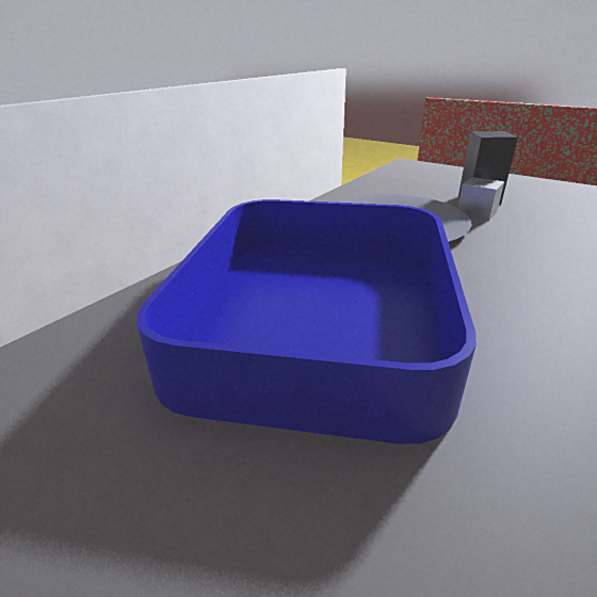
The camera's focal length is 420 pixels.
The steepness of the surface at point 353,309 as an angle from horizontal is 0°.
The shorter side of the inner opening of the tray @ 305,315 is 29 cm.
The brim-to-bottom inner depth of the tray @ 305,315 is 8 cm.
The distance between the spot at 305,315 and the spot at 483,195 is 47 cm.
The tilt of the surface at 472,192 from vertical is 1°.
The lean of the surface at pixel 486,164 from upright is 0°.
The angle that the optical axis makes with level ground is 32°.
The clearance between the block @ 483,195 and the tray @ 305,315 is 23 cm.
